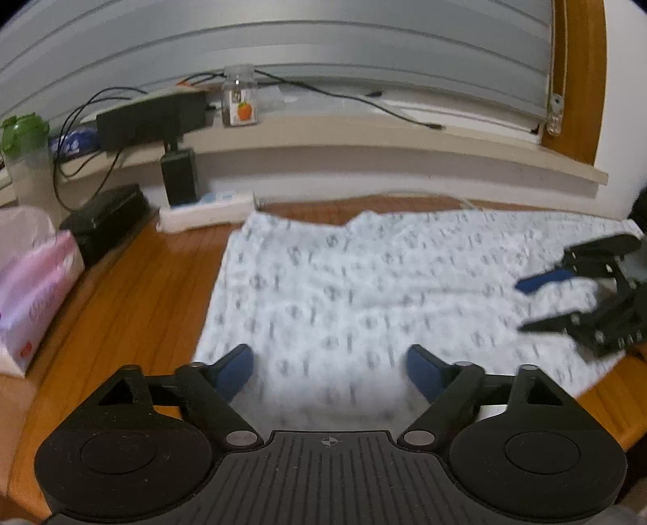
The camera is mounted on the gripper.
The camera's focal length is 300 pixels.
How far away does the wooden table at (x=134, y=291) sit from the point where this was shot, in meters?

From the lens, the wooden table at (x=134, y=291) is about 0.242 m away.

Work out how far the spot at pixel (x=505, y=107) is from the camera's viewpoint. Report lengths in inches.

Measured from the camera, the spot at pixel (x=505, y=107) is 17.9 in away.

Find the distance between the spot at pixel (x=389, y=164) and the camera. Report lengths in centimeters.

Seen from the camera, the spot at pixel (x=389, y=164) lies at a depth of 42.0 cm.

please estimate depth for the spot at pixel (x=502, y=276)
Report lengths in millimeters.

The z-distance from the camera to the spot at pixel (x=502, y=276) is 266 mm.

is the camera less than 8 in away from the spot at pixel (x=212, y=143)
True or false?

false

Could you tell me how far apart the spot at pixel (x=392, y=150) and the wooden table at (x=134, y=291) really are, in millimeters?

The distance separating the spot at pixel (x=392, y=150) and the wooden table at (x=134, y=291) is roughly 373 mm.

